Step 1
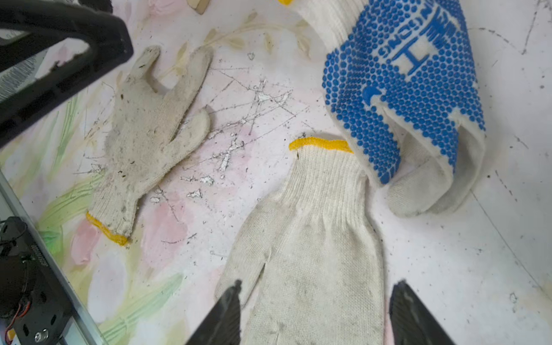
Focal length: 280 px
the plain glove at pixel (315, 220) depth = 23 cm.
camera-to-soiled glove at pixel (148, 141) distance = 34 cm.
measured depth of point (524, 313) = 16 cm.
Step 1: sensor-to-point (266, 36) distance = 29 cm.
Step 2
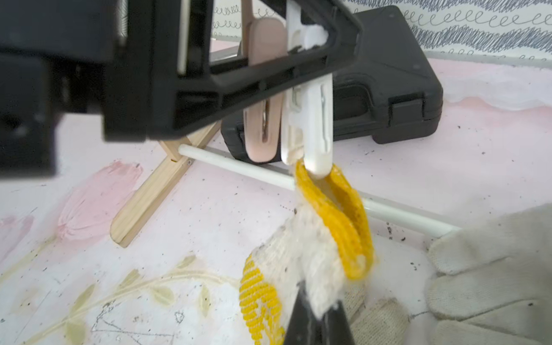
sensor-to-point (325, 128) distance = 12 cm.
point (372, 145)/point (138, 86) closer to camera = Point (138, 86).
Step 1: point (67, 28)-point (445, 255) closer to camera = Point (67, 28).
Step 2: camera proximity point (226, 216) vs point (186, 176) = Point (226, 216).
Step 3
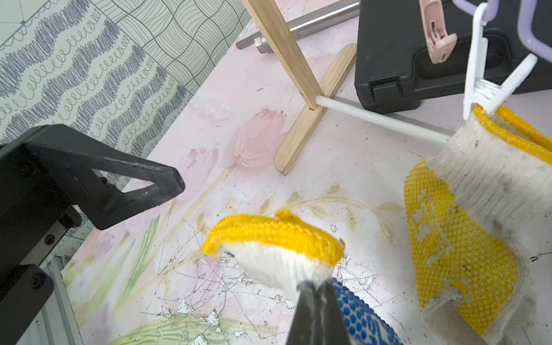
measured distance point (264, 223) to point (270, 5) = 24 cm.
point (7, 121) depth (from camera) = 50 cm.
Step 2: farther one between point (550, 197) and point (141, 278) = Point (141, 278).
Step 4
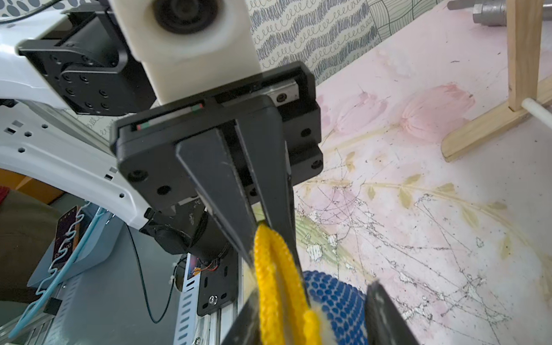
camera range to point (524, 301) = 25 cm.
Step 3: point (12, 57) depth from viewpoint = 47 cm.
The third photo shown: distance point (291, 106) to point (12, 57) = 43 cm.
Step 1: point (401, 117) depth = 18 cm.
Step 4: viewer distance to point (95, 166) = 39 cm.
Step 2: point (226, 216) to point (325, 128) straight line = 22 cm.
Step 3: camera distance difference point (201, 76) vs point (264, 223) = 56 cm.
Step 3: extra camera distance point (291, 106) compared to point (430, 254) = 23 cm.
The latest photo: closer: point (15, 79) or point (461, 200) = Point (15, 79).
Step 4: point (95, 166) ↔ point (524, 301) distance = 49 cm.
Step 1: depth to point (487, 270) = 17 cm.
